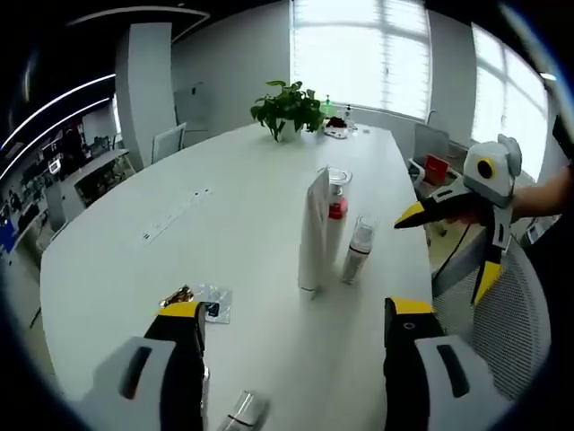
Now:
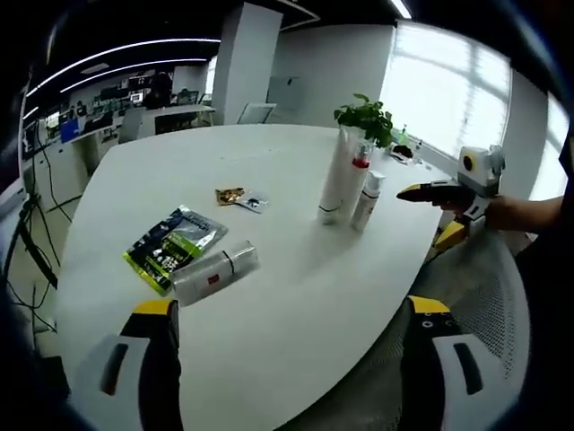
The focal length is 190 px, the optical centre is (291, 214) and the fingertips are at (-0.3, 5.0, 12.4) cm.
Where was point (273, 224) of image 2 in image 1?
[252, 333]
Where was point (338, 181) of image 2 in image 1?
[317, 252]
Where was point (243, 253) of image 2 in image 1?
[249, 408]
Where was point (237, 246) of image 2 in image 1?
[237, 404]
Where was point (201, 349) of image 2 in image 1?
out of view
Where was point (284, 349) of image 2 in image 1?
out of view
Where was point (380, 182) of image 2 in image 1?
[373, 234]
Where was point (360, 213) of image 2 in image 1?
[352, 271]
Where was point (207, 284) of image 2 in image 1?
out of view
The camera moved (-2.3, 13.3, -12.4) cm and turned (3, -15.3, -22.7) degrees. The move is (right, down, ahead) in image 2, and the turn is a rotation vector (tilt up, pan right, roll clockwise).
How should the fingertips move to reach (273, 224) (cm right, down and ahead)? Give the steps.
In image 1: (252, 333)
Lens distortion: too large to triangulate
Depth ≈ 34.5 cm
Right of the camera = (x - centre x) × depth / focal length = (273 - 291) × 34.5 / 190 = -3.3 cm
Down from the camera = (y - centre y) × depth / focal length = (224 - 214) × 34.5 / 190 = 1.8 cm
From the fingertips = (right, down, depth) - fingertips = (-3.3, 1.8, 34.5) - (-0.3, 5.0, 12.4) = (-3.0, -3.2, 22.1) cm
Is that point where the fingertips would close? no
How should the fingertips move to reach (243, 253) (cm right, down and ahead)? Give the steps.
In image 1: (249, 408)
Lens distortion: too large to triangulate
Depth ≈ 24.9 cm
Right of the camera ≈ -6.5 cm
Down from the camera ≈ 5.3 cm
From the fingertips = (right, down, depth) - fingertips = (-6.5, 5.3, 24.9) - (-0.3, 5.0, 12.4) = (-6.2, 0.3, 12.5) cm
Is that point where the fingertips would close? no
